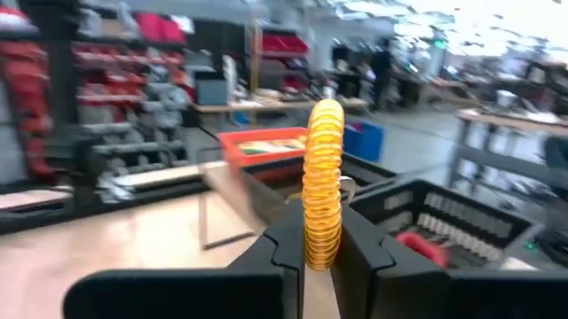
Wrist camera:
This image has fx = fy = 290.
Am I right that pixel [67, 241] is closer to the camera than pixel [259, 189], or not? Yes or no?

No.

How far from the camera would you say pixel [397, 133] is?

Roughly 459.6 centimetres.

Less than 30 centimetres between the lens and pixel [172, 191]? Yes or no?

No.

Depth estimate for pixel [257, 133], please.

Roughly 45.3 centimetres.

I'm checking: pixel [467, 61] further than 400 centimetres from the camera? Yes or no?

Yes.

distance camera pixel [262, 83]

Roughly 349.5 centimetres.

